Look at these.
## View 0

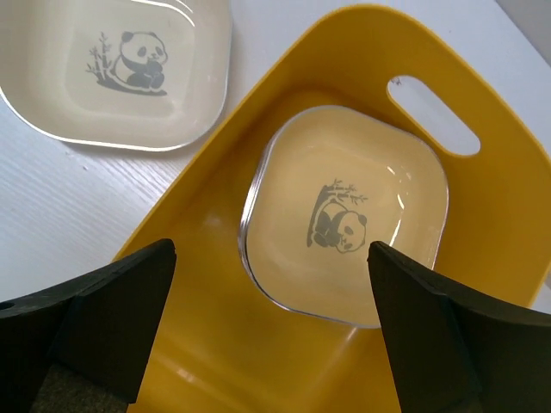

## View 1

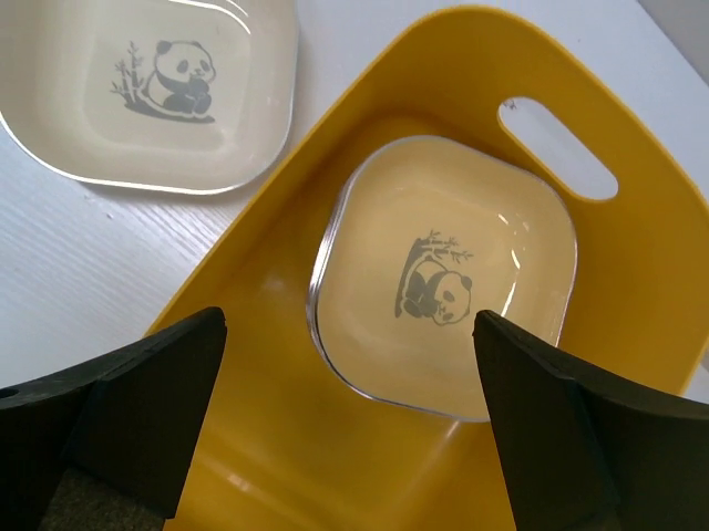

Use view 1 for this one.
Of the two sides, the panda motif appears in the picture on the left.
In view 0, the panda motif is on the left.
